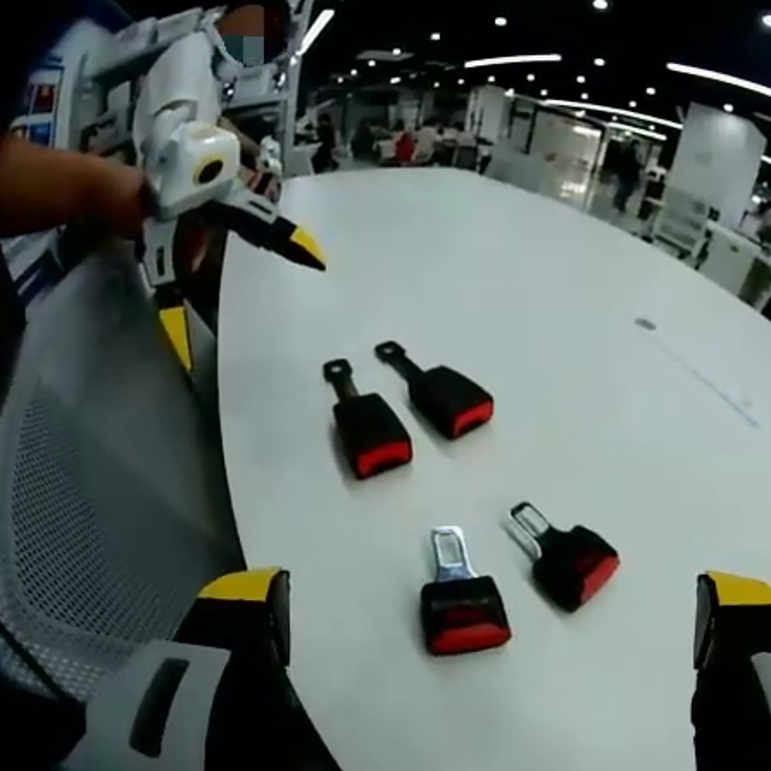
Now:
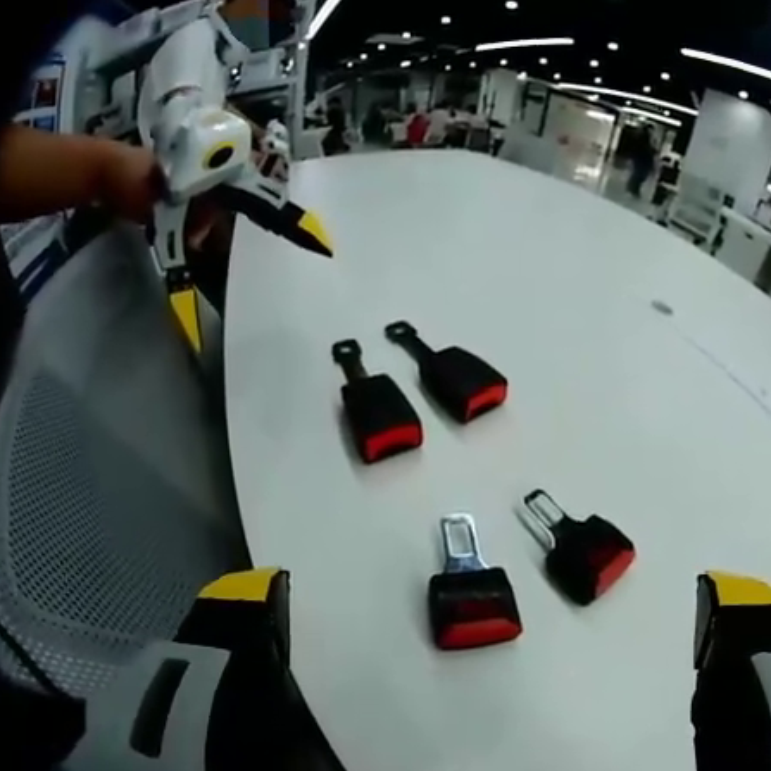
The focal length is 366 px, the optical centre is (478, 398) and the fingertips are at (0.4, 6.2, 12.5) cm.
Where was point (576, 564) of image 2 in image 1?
[563, 572]
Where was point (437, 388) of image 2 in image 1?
[426, 407]
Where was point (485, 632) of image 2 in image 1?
[476, 637]
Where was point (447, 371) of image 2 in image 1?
[435, 390]
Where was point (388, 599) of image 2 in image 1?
[382, 607]
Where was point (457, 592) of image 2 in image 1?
[448, 600]
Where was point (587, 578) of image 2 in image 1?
[573, 585]
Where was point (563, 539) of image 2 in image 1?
[548, 548]
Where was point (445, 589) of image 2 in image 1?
[437, 597]
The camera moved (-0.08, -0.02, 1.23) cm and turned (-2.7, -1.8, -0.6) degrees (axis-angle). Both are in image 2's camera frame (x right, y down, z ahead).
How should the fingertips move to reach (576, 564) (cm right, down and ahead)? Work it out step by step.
Match in image 1: (563, 572)
Lens distortion: too large to triangulate
Depth ≈ 21.1 cm
Right of the camera ≈ 6.3 cm
Down from the camera ≈ 10.6 cm
Offset = (right, down, depth) − fingertips = (6.3, 10.6, 21.1) − (0.4, 6.2, 12.5) = (5.9, 4.4, 8.6) cm
Would closing now pinch that exact spot? no
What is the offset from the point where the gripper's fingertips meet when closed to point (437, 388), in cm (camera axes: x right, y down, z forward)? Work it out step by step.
Match in image 1: (426, 407)
Lens distortion: small
Without the rotation = (426, 407) rotated by (2.7, 1.8, 0.6) degrees = (438, 389)
Shift in x = 438 − 437 = 1 px, too small to triangulate
Depth ≈ 31.6 cm
Right of the camera = (x − centre x) × depth / focal length = (437 − 478) × 31.6 / 366 = -3.5 cm
Down from the camera = (y − centre y) × depth / focal length = (388 − 398) × 31.6 / 366 = -0.9 cm
Offset = (right, down, depth) − fingertips = (-3.5, -0.9, 31.6) − (0.4, 6.2, 12.5) = (-3.9, -7.1, 19.1) cm
Would closing now pinch that exact spot? no
